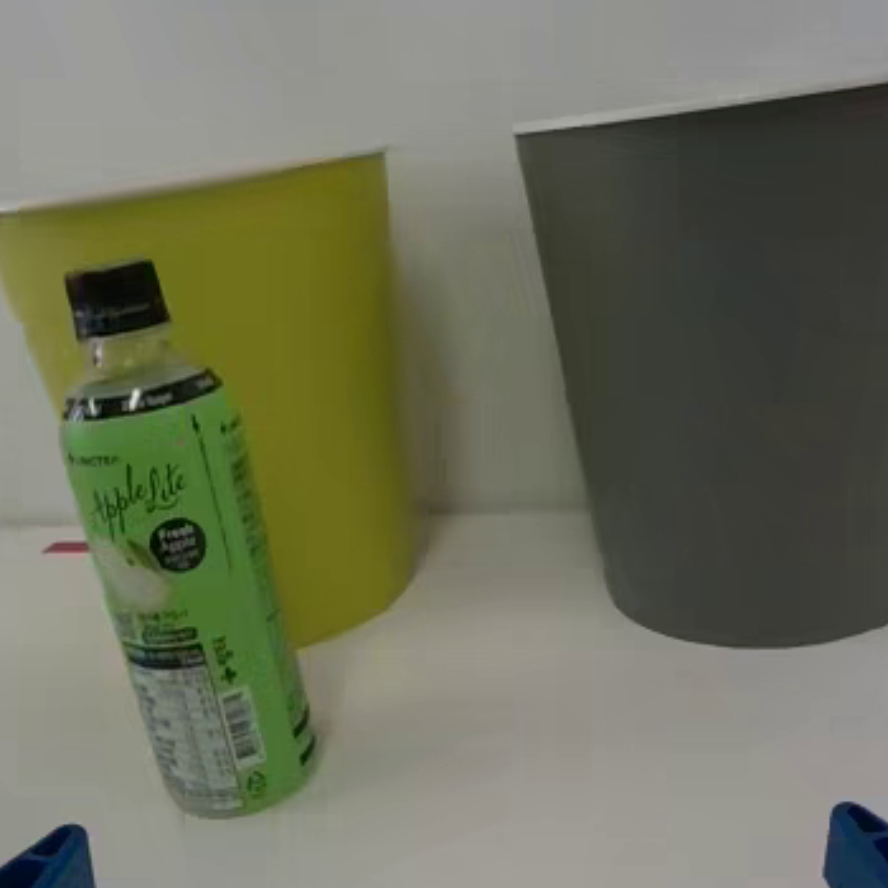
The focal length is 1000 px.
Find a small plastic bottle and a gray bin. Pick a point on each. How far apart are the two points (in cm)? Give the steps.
Small plastic bottle: pixel (186, 600), depth ≈ 34.5 cm
Gray bin: pixel (770, 364), depth ≈ 38.9 cm
Gap in the image plane ≈ 23.4 cm
Depth gap = 38.9 − 34.5 = 4.4 cm
Total distance = √(gap in the image plane² + depth gap²) = √(23.4² + 4.4²) = 23.8 cm
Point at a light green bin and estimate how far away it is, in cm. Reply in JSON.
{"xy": [277, 389], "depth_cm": 45.2}
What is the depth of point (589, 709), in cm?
42.3
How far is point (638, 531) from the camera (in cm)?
45.5
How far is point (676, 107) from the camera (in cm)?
35.1
